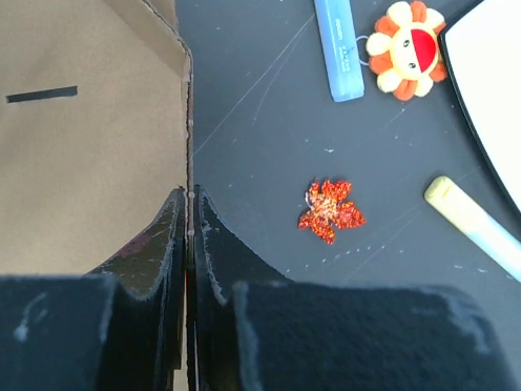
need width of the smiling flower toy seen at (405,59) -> Maybe 5.0 cm.
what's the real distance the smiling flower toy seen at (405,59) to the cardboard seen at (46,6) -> approx 23.1 cm
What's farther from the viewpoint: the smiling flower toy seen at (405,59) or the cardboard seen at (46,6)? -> That's the smiling flower toy.
